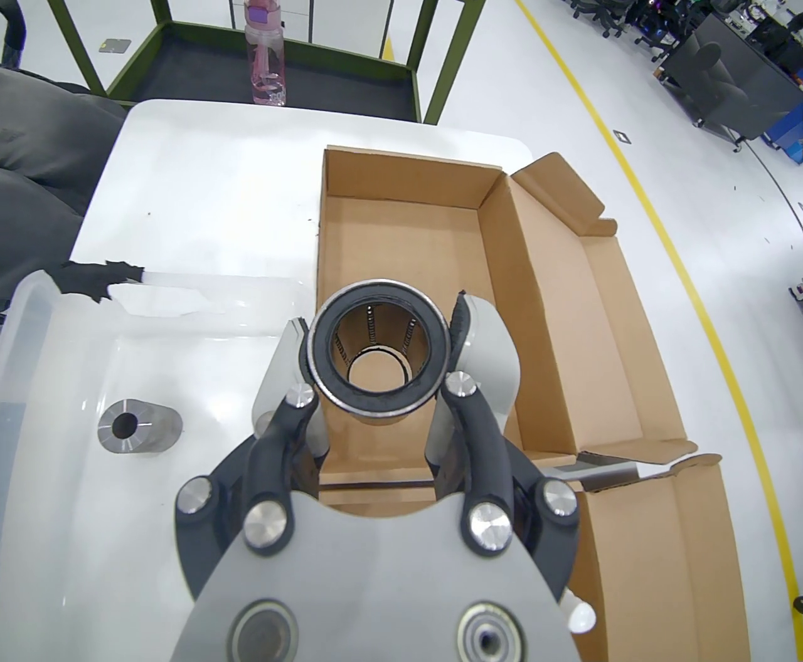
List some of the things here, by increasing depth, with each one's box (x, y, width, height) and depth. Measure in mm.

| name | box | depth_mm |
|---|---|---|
| white plastic cap | [559, 589, 37, 45] | 135 |
| metal cylinder | [97, 399, 86, 55] | 214 |
| cardboard box | [317, 147, 432, 515] | 262 |
| pink water bottle | [244, 0, 42, 106] | 539 |
| green metal cart | [48, 0, 437, 124] | 685 |
| black office chair | [571, 0, 63, 38] | 2824 |

